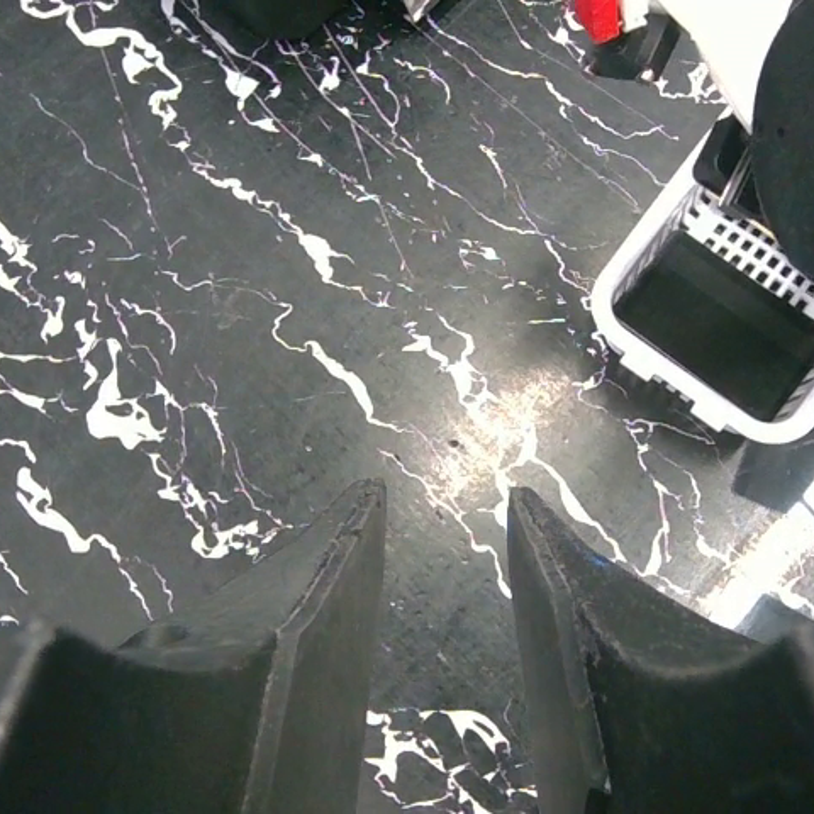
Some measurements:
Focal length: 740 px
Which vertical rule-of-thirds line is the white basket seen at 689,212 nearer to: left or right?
Right.

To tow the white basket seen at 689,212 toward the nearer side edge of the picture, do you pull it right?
Yes.

